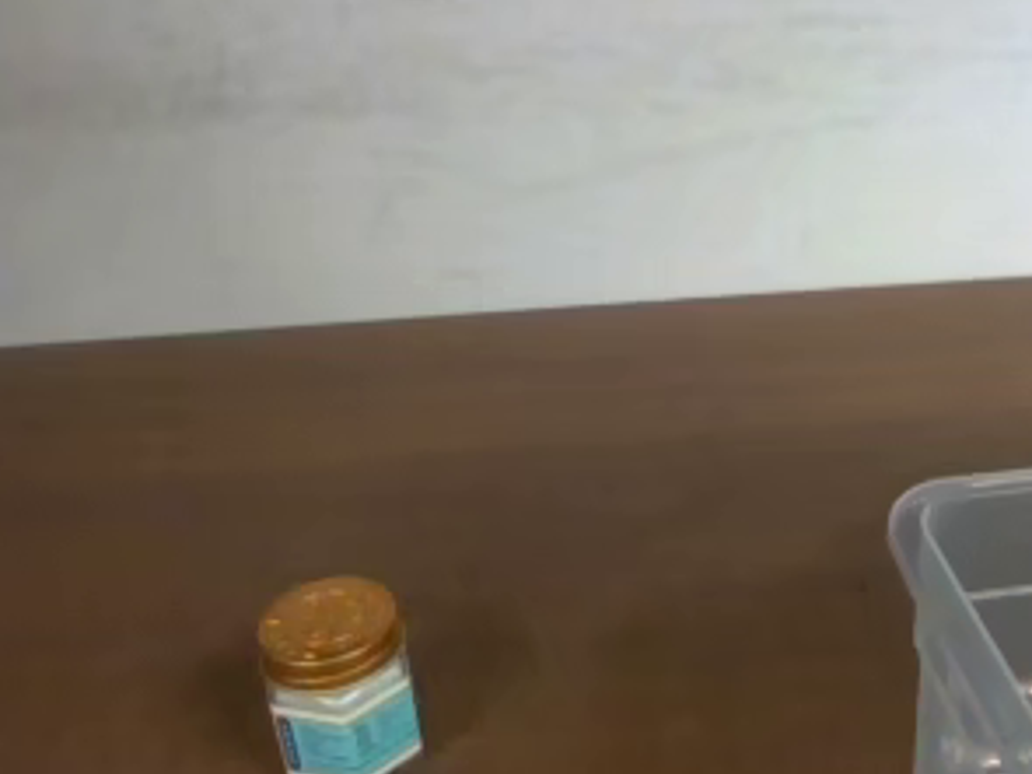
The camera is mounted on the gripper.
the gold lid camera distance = 31cm
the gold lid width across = 4cm
